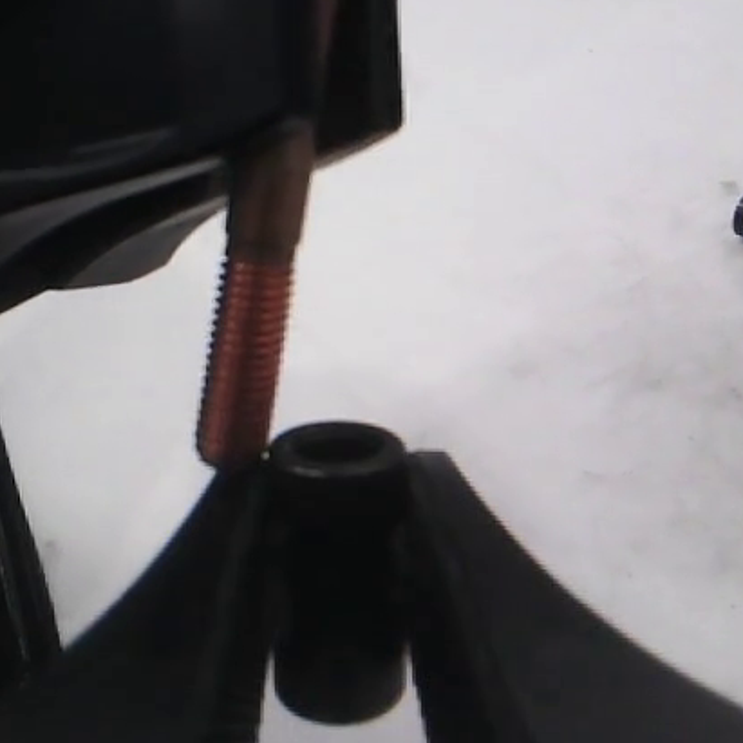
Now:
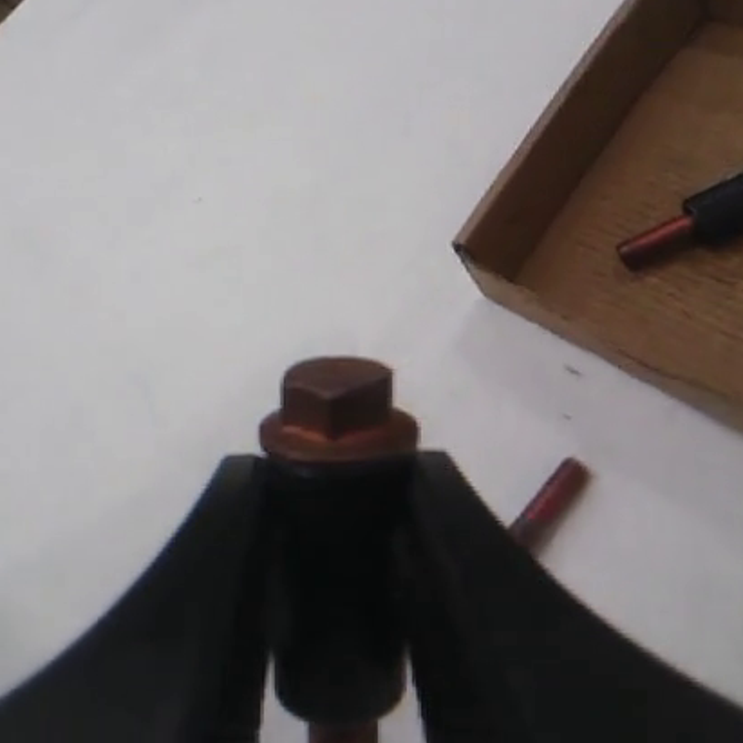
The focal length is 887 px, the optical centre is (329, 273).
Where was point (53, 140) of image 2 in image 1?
[438, 23]
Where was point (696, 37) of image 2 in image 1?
out of view
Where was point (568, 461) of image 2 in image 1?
out of view
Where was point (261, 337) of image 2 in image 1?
[668, 131]
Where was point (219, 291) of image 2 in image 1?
[619, 106]
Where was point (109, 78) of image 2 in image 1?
out of view
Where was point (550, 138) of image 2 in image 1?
out of view
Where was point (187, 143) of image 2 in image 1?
[579, 19]
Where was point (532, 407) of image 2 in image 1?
out of view
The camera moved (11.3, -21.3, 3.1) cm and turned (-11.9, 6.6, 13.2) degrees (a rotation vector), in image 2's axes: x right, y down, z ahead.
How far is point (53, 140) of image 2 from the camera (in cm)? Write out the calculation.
In image 1: (438, 23)
Lens distortion: small
Corrected for the turn = (438, 23) rotated by (11.9, -6.6, -13.2) degrees = (254, -197)
Disparity in y = -197 − 140 = -337 px
Pixels from centre = -197 − 273 = -470 px
Depth = (focal length × move down − pixels from centre × move ahead) ÷ disparity = (887 × (-21.3) − (-470) × 3.1) ÷ (-337) = (-18893.1 − (-1457)) ÷ (-337) = -17436.1 ÷ (-337) = 51.7 cm
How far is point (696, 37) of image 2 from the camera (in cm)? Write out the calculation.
In image 1: out of view, so can't triangulate
Estimated depth ≈ 36.2 cm
